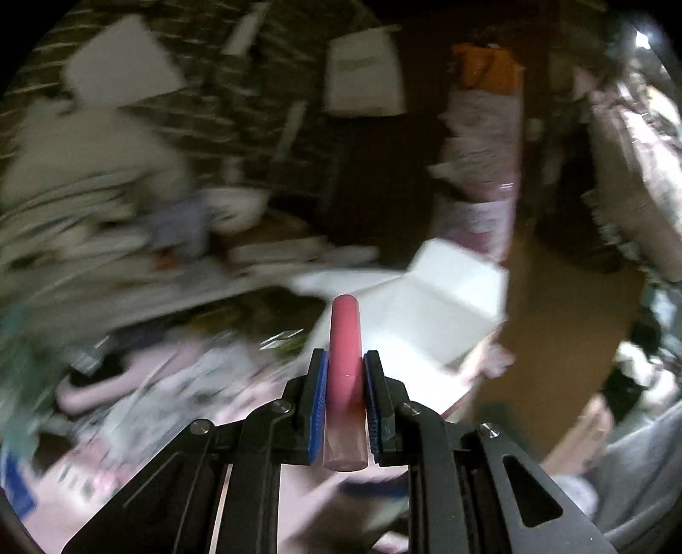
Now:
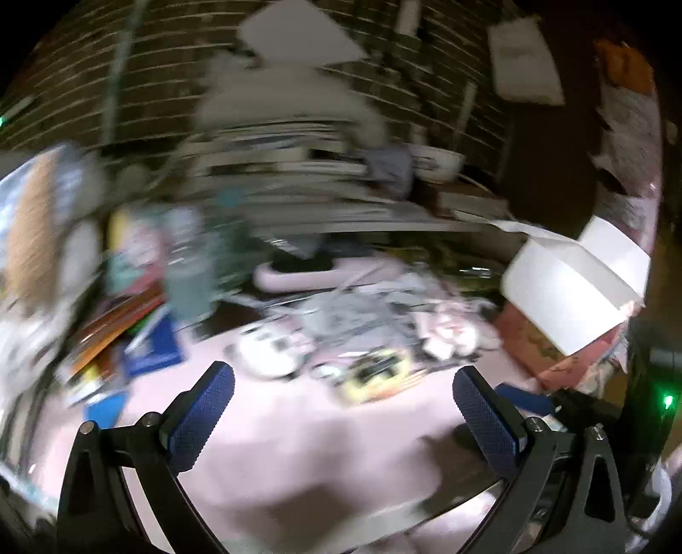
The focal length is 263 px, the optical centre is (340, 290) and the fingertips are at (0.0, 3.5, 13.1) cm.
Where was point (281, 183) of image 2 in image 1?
[65, 275]
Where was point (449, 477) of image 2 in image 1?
out of view
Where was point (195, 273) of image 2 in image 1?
[7, 419]
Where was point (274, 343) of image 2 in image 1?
[83, 490]
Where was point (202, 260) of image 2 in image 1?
[9, 399]
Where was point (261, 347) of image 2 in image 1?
[73, 497]
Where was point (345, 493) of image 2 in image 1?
out of view
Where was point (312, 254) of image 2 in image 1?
[104, 356]
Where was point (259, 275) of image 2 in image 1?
[60, 395]
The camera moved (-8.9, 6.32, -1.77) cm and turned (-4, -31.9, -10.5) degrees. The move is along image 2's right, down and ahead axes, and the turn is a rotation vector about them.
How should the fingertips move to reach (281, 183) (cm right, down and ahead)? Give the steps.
In image 1: (65, 275)
Lens distortion: too large to triangulate
Estimated depth ~ 30.9 cm
Right of the camera ~ -7.5 cm
Down from the camera ~ -13.7 cm
From the fingertips = (right, down, depth) - fingertips = (-7.5, -13.7, 30.9) - (0.0, 3.5, 13.1) = (-7.5, -17.2, 17.8) cm
Between the fingers? no
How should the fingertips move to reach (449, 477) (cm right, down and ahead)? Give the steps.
In image 1: out of view, so can't triangulate
Estimated depth ~ 14.0 cm
Right of the camera ~ 7.8 cm
Down from the camera ~ 13.3 cm
From the fingertips = (right, down, depth) - fingertips = (7.8, 13.3, 14.0) - (0.0, 3.5, 13.1) = (7.8, 9.8, 0.9) cm
Between the fingers? no
